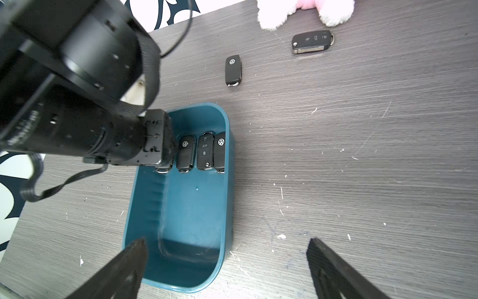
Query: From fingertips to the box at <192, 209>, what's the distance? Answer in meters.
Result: about 0.221 meters
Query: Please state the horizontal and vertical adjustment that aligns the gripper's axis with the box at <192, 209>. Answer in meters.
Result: left 0.073 meters / down 0.134 meters
